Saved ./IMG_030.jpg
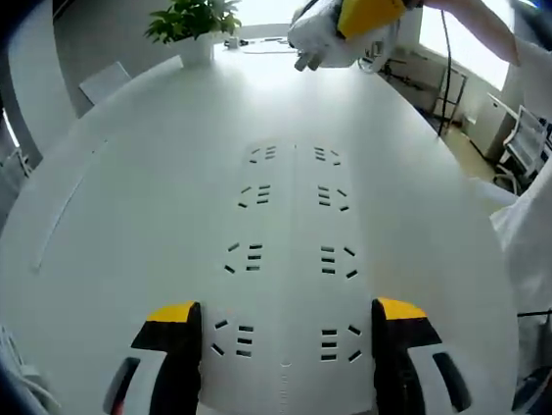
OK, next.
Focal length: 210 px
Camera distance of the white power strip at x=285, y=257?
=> 11.1cm
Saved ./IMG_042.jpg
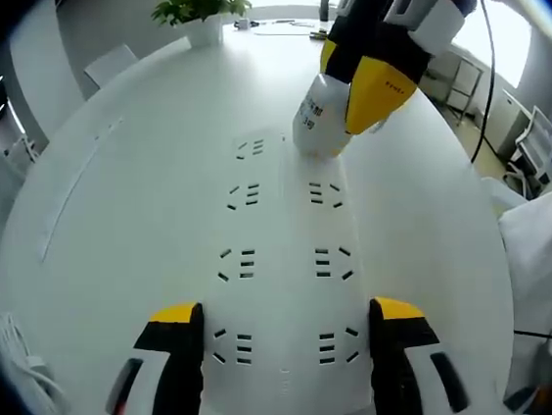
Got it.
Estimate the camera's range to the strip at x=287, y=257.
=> 10.4cm
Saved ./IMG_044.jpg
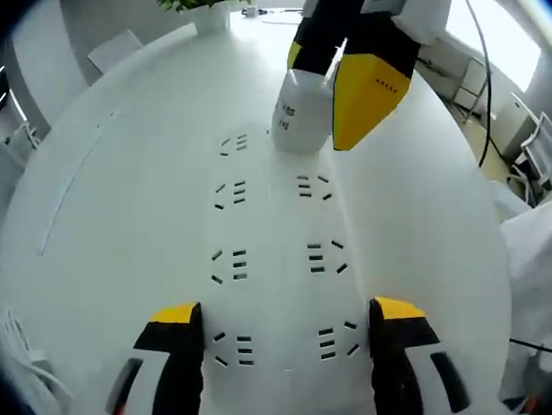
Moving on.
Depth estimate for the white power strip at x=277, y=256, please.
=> 10.2cm
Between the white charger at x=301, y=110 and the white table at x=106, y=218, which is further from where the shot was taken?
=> the white table
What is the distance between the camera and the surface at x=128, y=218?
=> 15.5cm
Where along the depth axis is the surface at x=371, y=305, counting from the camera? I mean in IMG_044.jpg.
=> 9.3cm
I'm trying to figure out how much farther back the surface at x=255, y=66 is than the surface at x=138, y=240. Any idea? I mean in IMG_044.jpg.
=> 14.6cm
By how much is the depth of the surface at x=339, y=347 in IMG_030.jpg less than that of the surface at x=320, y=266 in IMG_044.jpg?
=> 2.2cm
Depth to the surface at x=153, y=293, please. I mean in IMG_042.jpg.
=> 12.5cm
